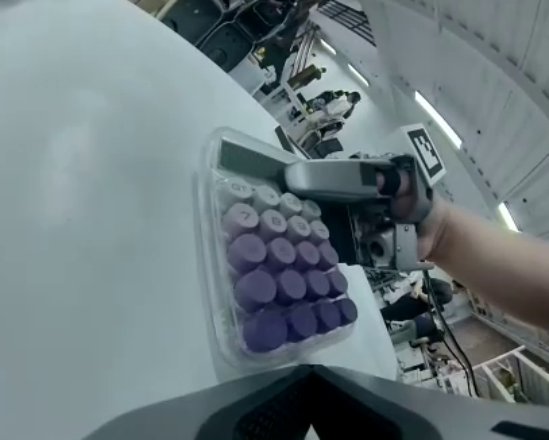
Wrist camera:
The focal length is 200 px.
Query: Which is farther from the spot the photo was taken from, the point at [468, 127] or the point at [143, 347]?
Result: Probably the point at [468, 127].
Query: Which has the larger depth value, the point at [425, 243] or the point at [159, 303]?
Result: The point at [425, 243], by depth.
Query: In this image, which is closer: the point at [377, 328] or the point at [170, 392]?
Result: The point at [170, 392] sits closer.
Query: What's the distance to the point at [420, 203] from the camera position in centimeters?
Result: It's about 15.4 cm away.
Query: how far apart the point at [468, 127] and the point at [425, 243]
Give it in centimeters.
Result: 379.2 cm
